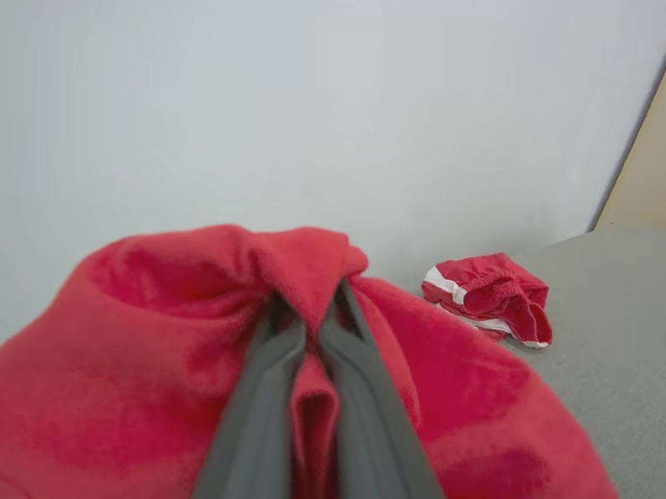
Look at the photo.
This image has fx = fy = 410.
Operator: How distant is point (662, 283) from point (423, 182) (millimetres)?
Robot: The distance is about 475 mm.
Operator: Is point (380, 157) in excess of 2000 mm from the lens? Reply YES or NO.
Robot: NO
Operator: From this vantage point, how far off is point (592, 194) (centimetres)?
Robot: Its depth is about 156.6 cm.
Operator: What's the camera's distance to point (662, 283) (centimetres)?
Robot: I'd estimate 76.4 cm.
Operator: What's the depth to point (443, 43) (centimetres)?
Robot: Maybe 77.9 cm.
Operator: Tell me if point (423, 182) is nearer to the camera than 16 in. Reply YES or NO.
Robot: NO
